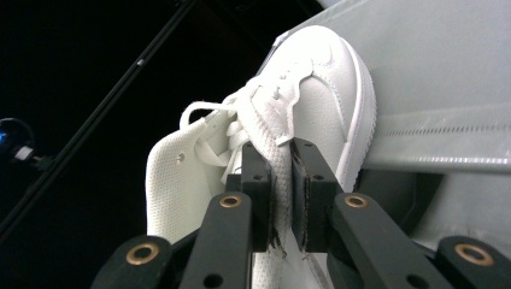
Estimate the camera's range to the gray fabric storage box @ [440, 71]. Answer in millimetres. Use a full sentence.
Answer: The gray fabric storage box @ [440, 71] has a depth from the camera of 183 mm.
